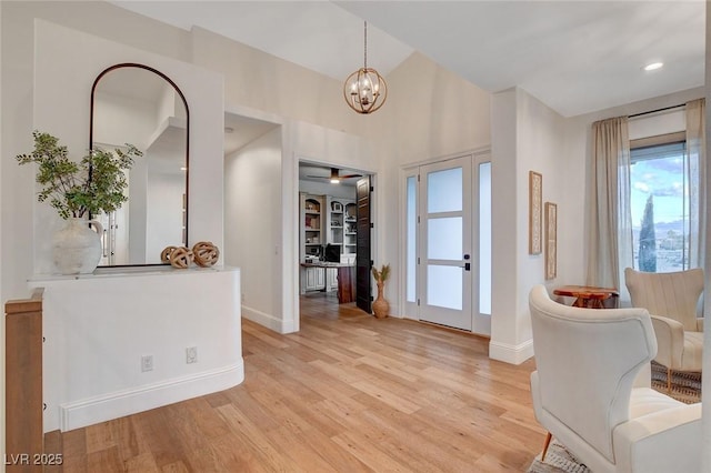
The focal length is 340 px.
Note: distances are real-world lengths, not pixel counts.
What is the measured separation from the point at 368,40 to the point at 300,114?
1532 millimetres

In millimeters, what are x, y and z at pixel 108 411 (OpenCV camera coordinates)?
(-1706, 1208, 2340)

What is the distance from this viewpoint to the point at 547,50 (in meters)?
2.80

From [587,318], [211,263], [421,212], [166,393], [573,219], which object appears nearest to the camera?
[587,318]

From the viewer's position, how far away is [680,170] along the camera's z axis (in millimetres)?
3652

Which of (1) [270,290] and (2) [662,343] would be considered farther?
(1) [270,290]

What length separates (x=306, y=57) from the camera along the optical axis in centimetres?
500

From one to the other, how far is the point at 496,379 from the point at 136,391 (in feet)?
9.59

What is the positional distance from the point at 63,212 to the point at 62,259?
1.16ft

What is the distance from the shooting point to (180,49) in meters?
4.06

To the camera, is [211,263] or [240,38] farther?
[240,38]

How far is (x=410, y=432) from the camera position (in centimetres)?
219

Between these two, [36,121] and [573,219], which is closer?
[36,121]

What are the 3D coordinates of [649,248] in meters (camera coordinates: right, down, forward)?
(3.32, 0.13, 3.83)

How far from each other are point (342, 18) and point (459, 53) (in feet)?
8.05

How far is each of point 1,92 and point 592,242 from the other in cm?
615

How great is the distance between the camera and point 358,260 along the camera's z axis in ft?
20.4

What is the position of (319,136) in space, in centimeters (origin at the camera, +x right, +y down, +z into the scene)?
(-52, -146, 493)

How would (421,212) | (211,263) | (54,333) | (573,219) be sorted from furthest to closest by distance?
(421,212) → (573,219) → (211,263) → (54,333)

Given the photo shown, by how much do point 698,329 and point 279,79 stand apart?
5440 mm

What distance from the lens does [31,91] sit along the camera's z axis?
2.99m

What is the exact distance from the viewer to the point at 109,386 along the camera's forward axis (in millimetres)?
2359

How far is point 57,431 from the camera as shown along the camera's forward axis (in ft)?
7.11
